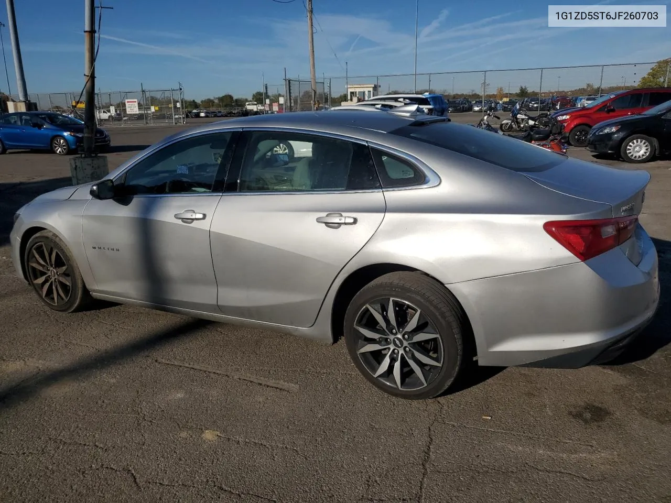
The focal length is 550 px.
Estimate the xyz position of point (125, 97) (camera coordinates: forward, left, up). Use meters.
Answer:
(39.53, 15.14, 11.13)

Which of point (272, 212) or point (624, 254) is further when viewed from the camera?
point (272, 212)

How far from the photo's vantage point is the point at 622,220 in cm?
278

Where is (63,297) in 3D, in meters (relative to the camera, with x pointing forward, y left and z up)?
(4.43, 2.19, -0.37)

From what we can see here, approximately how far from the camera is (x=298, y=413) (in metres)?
3.08

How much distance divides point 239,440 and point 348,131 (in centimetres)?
187

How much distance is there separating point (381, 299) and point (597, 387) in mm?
1423

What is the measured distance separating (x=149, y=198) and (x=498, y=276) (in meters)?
2.48

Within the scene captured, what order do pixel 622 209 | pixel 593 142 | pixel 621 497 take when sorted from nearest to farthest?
pixel 621 497 < pixel 622 209 < pixel 593 142

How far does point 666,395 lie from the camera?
3117mm

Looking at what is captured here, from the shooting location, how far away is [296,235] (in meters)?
3.23

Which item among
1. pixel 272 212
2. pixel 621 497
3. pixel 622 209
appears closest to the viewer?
pixel 621 497

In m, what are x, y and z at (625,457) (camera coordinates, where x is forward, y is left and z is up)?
(2.62, -1.38, -0.98)

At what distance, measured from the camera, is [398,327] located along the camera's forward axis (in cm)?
305

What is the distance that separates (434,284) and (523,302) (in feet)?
1.50

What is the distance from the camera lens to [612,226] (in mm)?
2711

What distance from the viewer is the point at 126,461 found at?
2699 mm

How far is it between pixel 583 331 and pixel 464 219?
80 cm

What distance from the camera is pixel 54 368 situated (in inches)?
144

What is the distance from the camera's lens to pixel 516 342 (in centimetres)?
280

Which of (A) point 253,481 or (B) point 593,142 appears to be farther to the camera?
(B) point 593,142

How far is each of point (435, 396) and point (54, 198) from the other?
3.38m

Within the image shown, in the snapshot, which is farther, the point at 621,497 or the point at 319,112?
the point at 319,112
